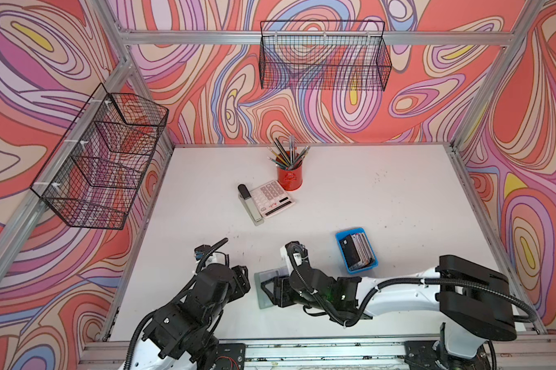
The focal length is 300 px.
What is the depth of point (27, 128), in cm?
62.4
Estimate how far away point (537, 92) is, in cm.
85.5
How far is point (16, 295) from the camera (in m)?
0.59
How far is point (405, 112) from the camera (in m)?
1.18
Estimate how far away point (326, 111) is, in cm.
117.2
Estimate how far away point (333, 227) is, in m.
1.00
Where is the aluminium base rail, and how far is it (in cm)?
(250, 357), 75.9 cm
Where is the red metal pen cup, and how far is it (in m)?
(291, 180), 1.046 m
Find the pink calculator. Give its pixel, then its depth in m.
(270, 199), 1.037 m
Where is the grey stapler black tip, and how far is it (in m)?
(244, 194), 1.022 m
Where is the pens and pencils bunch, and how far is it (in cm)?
(291, 161), 106.3 cm
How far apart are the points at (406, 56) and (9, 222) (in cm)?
112.2
